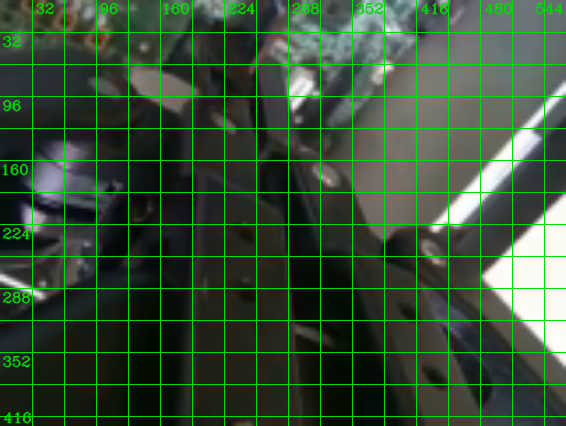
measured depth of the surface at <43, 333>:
0.07 metres
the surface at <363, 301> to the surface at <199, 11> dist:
0.32 metres
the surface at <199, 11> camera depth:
0.39 metres
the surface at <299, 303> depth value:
0.11 metres
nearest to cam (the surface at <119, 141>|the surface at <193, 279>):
the surface at <193, 279>
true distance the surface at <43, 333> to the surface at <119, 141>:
0.04 metres
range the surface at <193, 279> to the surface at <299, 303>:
0.03 metres
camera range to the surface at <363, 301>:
0.09 metres
